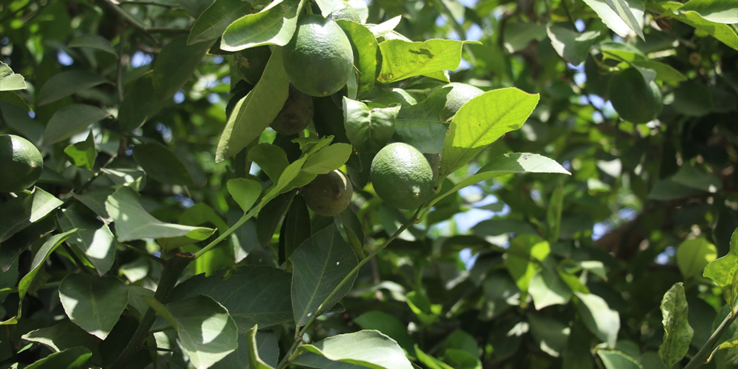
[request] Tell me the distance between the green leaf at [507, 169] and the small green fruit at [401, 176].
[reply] ~8.0 cm
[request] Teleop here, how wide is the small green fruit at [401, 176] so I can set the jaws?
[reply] 4.4 cm
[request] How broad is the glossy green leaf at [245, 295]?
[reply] Maybe 5.3 cm.
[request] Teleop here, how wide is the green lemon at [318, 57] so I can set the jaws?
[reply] Maybe 5.0 cm.
